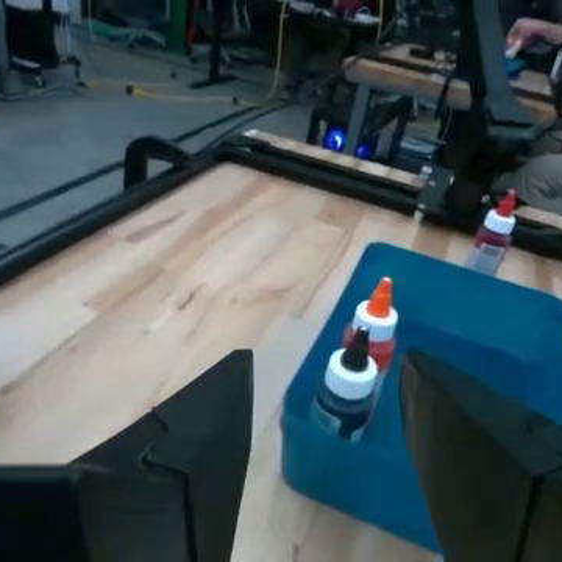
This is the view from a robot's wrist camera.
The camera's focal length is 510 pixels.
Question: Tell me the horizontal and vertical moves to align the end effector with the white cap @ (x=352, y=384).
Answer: Right 26 mm, then down 88 mm.

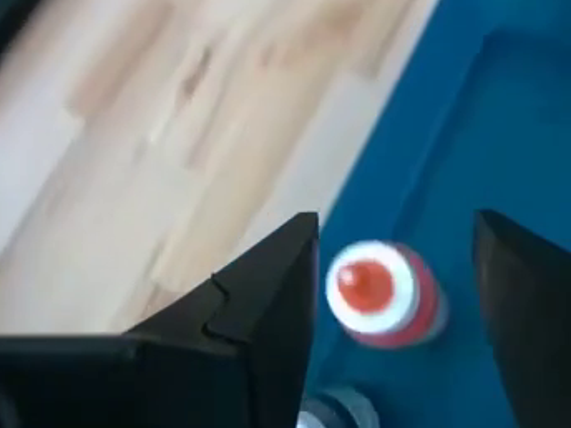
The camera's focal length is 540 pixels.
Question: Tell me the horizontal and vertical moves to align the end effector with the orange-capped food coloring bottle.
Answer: Left 0 mm, then down 38 mm.

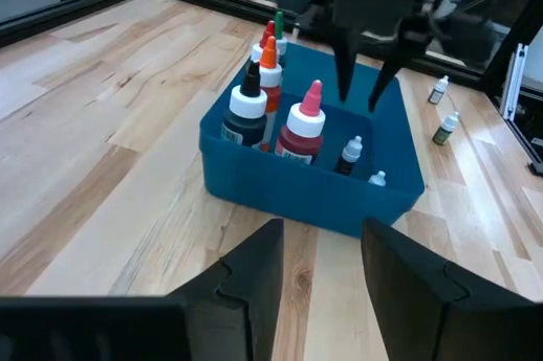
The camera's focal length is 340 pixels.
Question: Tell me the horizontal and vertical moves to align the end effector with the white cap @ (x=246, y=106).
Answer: Left 46 mm, then up 18 mm.

